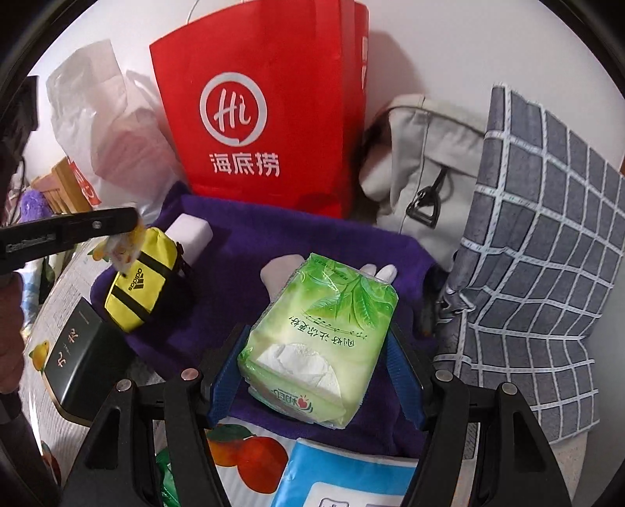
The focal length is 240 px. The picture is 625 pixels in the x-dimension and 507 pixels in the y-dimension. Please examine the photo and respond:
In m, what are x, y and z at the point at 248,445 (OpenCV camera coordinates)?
(-0.056, 0.146, 0.149)

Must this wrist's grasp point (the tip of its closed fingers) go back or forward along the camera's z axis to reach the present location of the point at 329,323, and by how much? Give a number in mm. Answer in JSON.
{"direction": "back", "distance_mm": 24}

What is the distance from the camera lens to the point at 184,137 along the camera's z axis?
0.772 ft

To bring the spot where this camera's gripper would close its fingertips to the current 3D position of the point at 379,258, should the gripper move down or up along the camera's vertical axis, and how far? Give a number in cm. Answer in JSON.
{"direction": "up", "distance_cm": 4.3}

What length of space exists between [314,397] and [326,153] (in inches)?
7.98

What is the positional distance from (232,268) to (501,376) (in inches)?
11.83

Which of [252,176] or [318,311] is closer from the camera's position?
[318,311]

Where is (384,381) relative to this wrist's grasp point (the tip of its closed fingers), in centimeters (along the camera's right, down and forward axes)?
(4.6, 4.6, 2.4)

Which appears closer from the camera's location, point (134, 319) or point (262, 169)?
point (134, 319)

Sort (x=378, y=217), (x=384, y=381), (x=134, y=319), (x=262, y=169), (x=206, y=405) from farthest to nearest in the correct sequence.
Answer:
(x=378, y=217) → (x=262, y=169) → (x=134, y=319) → (x=384, y=381) → (x=206, y=405)

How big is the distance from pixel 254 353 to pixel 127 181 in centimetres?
32.5

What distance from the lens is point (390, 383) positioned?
0.152m

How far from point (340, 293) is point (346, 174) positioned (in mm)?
164

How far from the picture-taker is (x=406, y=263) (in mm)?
210

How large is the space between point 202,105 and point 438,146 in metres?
0.242

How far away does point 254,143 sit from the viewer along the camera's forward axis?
21.9cm

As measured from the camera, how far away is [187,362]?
188 mm

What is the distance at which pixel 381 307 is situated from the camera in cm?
11.2

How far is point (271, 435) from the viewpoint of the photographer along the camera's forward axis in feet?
0.510

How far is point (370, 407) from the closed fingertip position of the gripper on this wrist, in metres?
0.073

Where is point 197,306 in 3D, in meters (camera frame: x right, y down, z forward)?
(-0.126, 0.044, 0.229)

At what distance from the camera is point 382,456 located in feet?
0.334

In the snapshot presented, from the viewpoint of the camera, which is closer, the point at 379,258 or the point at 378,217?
the point at 379,258

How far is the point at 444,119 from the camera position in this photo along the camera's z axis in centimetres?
16.0

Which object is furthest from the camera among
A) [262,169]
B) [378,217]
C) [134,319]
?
[378,217]

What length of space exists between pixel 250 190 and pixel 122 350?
232 millimetres

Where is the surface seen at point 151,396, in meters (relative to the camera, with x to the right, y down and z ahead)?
(-0.057, 0.045, 0.059)
